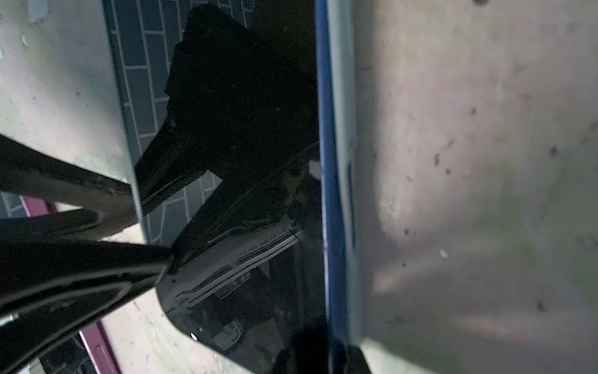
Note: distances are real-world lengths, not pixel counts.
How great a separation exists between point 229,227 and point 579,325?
8.5cm

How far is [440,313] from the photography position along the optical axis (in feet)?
0.303

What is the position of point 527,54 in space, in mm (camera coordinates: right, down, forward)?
(42, -23, 64)

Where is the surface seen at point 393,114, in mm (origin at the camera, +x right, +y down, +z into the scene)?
(21, -15, 81)

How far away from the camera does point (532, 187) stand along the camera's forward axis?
0.236 feet

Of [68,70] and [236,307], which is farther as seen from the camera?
[68,70]

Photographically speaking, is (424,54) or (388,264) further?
(388,264)

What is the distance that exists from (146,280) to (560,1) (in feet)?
0.351

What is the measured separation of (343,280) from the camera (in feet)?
0.316

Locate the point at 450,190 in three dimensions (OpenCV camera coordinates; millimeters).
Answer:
(33, 0, 81)

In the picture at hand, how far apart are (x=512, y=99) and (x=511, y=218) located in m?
0.023

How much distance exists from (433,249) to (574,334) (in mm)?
31

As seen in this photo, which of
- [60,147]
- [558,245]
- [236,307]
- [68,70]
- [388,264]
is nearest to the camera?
[558,245]

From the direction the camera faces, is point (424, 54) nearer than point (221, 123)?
Yes

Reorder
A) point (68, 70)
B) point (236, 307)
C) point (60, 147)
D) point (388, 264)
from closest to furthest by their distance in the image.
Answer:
point (388, 264) < point (236, 307) < point (68, 70) < point (60, 147)

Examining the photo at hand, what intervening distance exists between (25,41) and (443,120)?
161 millimetres

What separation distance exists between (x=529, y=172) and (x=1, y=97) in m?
0.209

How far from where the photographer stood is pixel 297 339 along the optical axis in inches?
4.29

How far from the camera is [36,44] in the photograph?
0.475 feet

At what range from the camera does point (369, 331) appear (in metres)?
0.106

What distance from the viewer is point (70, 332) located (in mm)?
95

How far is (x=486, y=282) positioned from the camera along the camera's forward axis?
84 mm

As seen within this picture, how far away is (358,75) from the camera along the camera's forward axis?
0.270ft
